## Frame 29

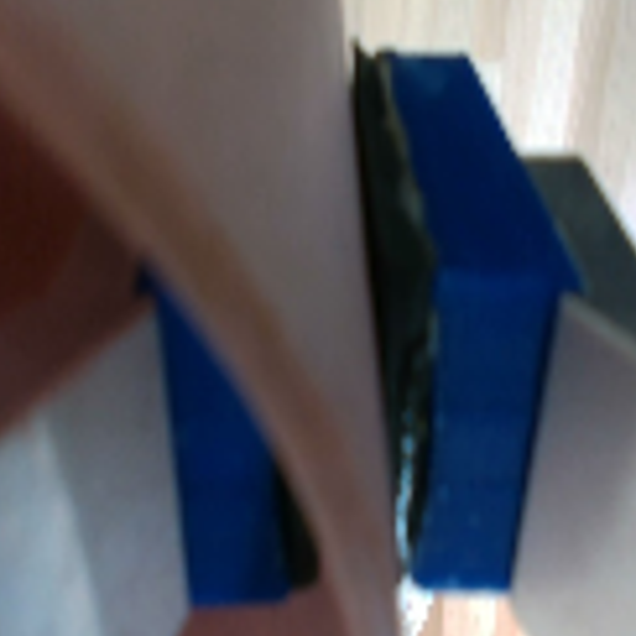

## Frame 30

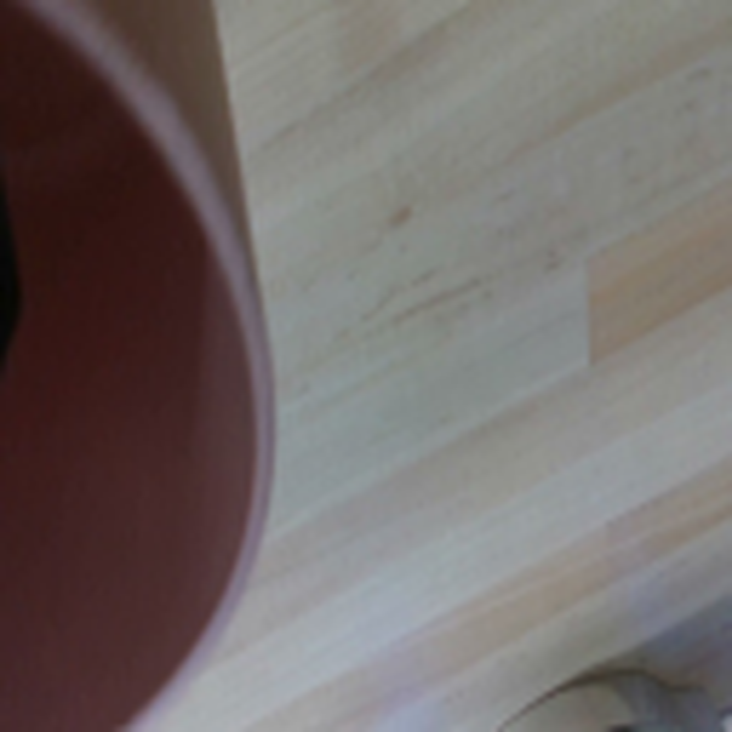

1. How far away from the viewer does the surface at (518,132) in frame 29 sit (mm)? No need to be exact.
637 millimeters
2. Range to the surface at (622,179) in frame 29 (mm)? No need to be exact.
646 millimeters
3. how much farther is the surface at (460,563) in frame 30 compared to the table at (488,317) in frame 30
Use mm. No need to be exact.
58 millimeters
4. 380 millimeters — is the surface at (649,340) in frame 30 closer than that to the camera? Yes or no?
yes
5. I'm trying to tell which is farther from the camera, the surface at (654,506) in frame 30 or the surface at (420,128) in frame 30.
the surface at (654,506) in frame 30
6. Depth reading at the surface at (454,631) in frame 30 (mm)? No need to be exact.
295 millimeters
